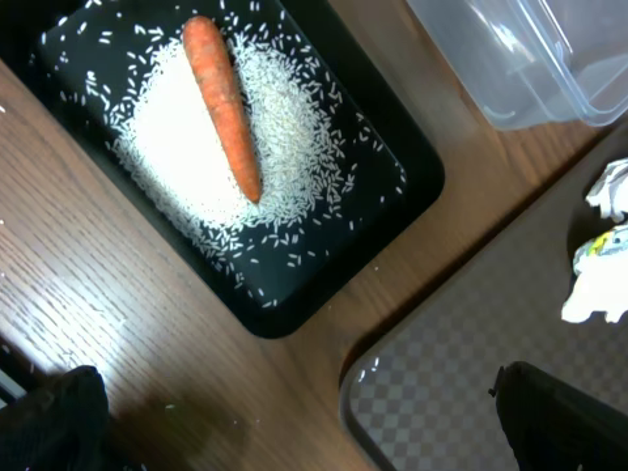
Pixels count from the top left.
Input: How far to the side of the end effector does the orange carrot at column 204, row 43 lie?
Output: left: 0.062 m
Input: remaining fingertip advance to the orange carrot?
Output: 0.236 m
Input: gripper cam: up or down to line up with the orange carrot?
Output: up
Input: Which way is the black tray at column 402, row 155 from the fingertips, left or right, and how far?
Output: right: 0.082 m
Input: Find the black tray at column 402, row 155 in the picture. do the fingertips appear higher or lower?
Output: lower
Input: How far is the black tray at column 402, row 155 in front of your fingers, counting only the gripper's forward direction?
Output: 0.263 m
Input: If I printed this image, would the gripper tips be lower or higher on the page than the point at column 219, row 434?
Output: higher
